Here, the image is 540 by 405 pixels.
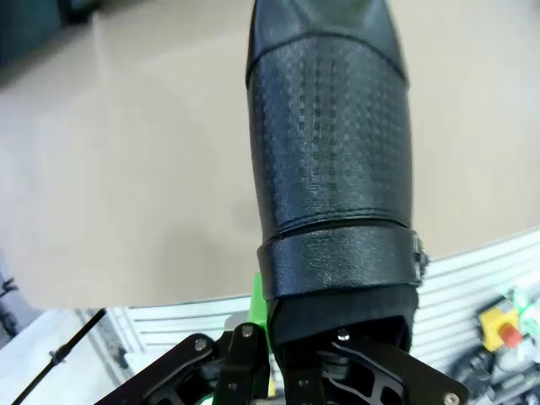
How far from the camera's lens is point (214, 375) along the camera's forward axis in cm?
9.7

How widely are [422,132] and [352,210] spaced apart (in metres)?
0.243

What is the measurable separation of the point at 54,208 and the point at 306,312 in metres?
0.386

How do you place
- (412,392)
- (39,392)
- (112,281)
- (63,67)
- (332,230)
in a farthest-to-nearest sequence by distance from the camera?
1. (39,392)
2. (112,281)
3. (63,67)
4. (332,230)
5. (412,392)

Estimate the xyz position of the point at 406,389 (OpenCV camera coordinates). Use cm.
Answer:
(3.8, 5.2, 7.1)

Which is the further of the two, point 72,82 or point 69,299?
point 69,299

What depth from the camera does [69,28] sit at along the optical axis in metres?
0.271

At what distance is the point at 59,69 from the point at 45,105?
0.050m

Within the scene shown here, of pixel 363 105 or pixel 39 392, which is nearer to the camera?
pixel 363 105

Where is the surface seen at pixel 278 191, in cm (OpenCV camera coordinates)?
(0.2, -0.6, 10.8)

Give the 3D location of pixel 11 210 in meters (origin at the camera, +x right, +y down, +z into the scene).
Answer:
(-0.395, 0.005, 0.344)

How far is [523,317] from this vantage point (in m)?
0.455

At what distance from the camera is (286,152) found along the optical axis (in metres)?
0.107

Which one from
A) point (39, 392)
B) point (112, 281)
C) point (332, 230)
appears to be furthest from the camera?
point (39, 392)

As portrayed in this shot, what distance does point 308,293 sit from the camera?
0.098 metres

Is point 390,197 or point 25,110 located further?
point 25,110

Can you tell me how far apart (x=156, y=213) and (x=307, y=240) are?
27.0cm

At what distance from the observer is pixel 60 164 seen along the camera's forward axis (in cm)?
32.0

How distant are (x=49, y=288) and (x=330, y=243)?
0.469 meters

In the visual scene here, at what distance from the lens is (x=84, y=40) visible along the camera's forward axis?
0.276 meters

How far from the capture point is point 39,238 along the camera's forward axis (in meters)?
0.352

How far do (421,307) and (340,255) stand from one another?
50.0 cm

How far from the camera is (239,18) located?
0.875ft
